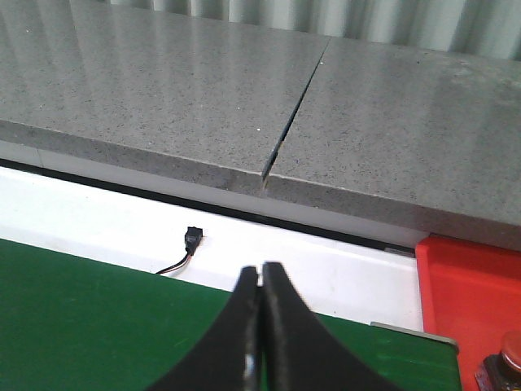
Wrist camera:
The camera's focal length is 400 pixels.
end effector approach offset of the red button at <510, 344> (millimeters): 193
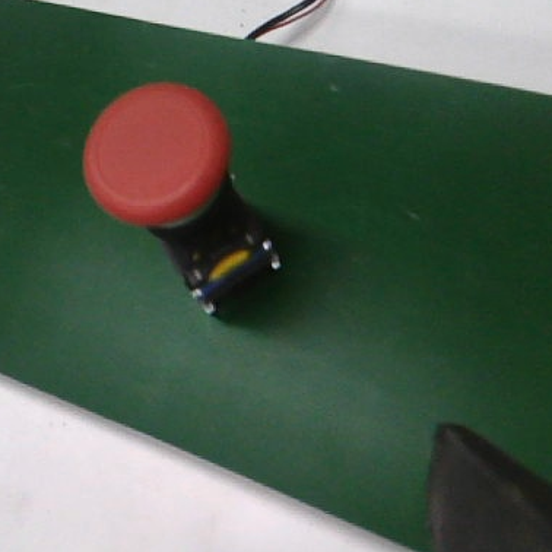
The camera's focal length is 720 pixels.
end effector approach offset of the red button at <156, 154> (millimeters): 77
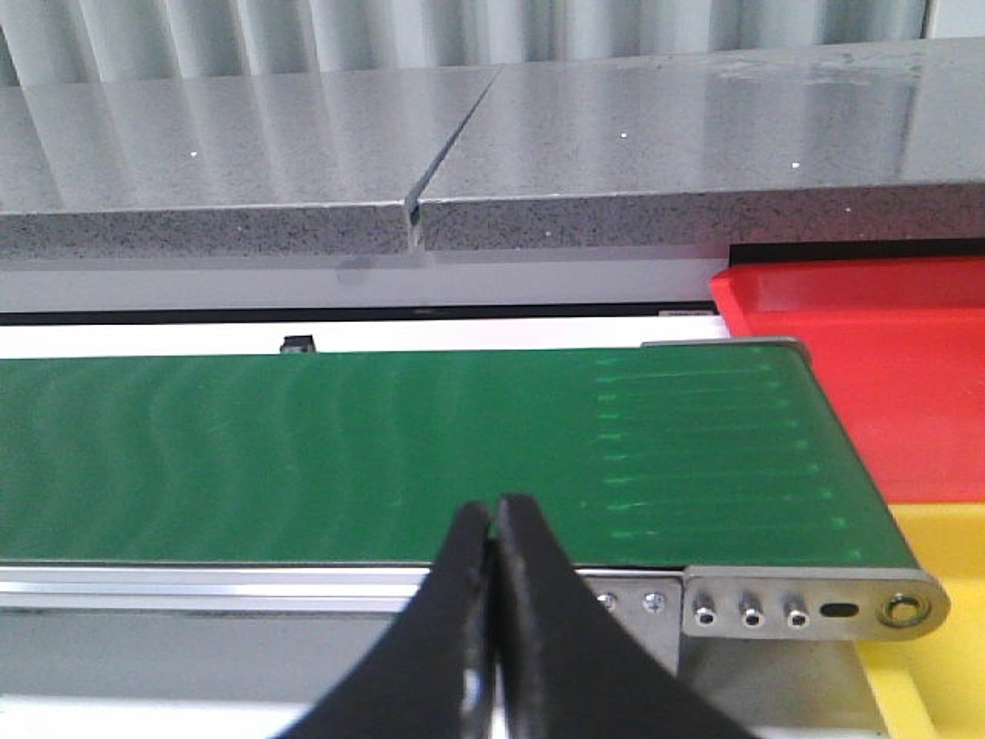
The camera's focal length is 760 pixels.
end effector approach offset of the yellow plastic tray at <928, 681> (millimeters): 128
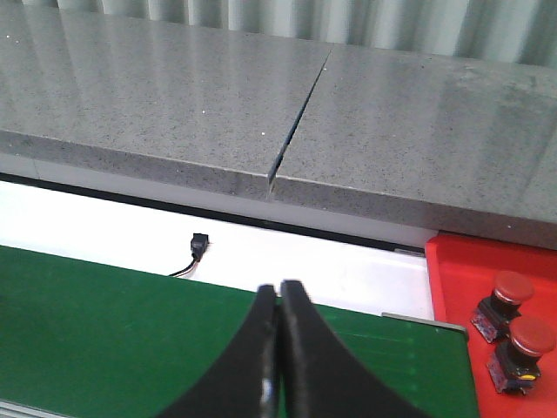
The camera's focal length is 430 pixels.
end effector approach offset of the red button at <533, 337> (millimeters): 217
